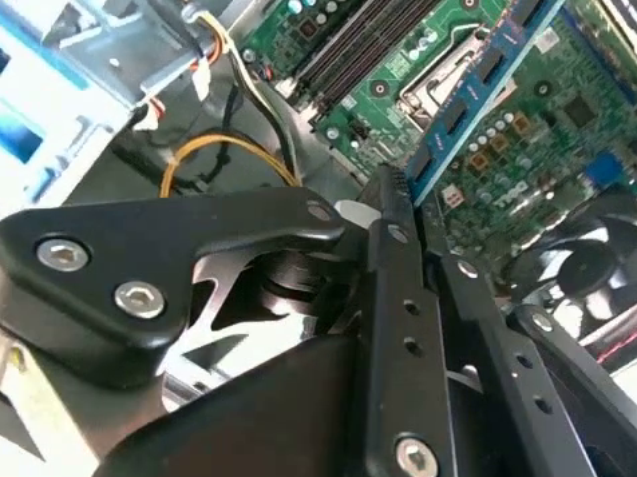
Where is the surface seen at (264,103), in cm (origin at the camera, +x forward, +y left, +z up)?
(34.9, 3.5, 8.8)

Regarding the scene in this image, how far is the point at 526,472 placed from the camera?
0.232 ft

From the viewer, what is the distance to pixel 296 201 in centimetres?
11.8

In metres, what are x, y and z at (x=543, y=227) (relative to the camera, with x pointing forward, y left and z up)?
(0.382, -0.167, 0.008)

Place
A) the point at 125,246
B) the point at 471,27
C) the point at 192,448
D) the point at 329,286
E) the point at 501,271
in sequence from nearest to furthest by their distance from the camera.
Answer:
the point at 192,448 < the point at 125,246 < the point at 329,286 < the point at 471,27 < the point at 501,271

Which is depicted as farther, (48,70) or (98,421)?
(48,70)

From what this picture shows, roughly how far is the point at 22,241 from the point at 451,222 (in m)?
0.340

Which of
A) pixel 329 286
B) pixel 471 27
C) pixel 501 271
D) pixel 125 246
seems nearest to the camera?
pixel 125 246

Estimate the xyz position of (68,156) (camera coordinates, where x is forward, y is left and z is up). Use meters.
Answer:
(0.219, 0.099, 0.033)

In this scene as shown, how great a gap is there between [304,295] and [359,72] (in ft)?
0.812

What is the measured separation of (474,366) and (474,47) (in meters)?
0.270

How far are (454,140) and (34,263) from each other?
11.2 cm

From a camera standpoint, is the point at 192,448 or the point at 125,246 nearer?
the point at 192,448

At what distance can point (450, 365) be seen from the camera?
104mm

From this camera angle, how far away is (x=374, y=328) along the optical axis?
0.086 metres

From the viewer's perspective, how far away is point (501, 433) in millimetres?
80

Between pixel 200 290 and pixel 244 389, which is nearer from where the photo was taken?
pixel 244 389

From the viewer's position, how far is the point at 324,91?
33.8 cm

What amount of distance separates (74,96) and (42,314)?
14.9cm

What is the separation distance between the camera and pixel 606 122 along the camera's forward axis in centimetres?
34.0

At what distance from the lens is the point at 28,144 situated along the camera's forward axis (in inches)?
8.40

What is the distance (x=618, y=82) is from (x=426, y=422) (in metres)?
0.335

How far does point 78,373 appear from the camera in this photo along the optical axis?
0.076 metres
